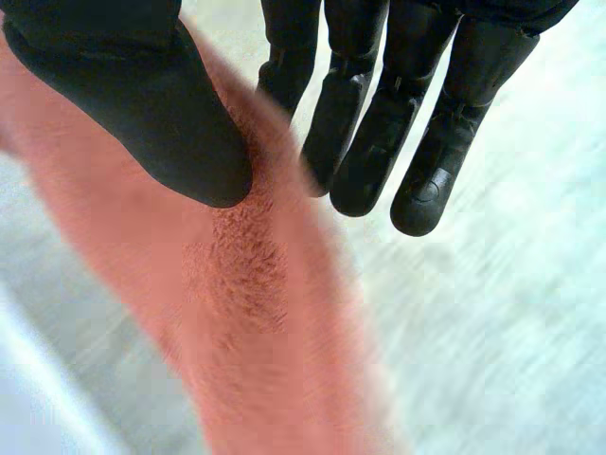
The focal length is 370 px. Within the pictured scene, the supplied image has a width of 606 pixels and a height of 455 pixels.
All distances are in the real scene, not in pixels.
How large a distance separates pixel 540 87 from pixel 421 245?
1.175 ft

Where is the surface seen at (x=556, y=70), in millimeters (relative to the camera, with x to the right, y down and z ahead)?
(456, -273, 656)

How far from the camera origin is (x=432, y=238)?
1.996 ft

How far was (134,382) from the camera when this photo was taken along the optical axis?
594 mm

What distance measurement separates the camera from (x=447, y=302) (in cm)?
58.4

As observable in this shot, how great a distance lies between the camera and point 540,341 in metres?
0.56

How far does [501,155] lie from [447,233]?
0.550 ft

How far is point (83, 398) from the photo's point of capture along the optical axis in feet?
1.84

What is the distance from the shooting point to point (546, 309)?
57.0cm

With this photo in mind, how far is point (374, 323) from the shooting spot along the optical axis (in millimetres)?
586

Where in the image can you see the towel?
[247, 313]

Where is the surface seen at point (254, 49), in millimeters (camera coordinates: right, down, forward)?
(-87, -334, 712)

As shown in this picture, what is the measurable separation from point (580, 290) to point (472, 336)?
185 mm

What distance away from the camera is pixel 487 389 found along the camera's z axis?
0.55 meters

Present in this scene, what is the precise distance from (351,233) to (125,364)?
0.43 metres
